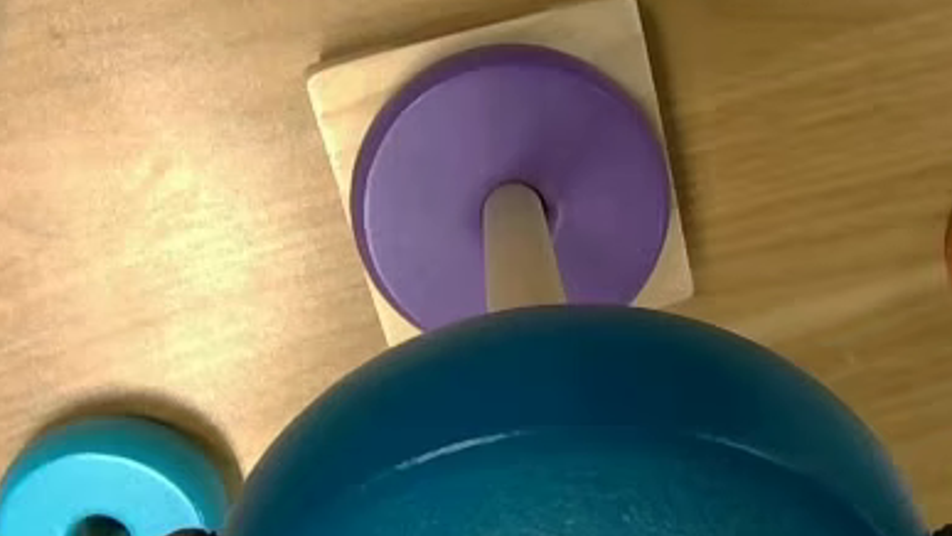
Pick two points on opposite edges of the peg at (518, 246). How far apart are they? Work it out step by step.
Real size ≈ 1.3 cm
Endpoints: (486, 249), (552, 244)
Apparent size = √((552 − 486)² + (249 − 244)²) = 66 px
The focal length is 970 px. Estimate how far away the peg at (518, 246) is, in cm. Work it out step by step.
Depth = focal length × real size / apparent size = 970 × 1.3 / 66 = 19.1 cm
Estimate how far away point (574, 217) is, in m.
0.23
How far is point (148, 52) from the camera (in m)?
0.24
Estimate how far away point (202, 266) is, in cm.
26.4
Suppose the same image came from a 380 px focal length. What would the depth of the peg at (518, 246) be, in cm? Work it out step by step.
Depth = focal length × real size / apparent size = 380 × 1.3 / 66 = 7.5 cm
